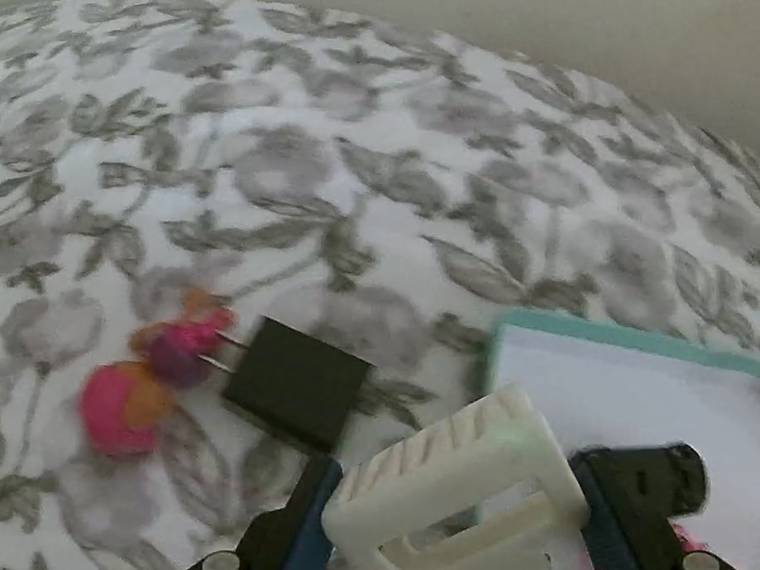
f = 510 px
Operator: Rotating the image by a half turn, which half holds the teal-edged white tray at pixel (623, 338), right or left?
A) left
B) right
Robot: A)
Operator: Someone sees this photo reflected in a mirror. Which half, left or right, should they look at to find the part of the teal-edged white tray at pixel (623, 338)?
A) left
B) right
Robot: A)
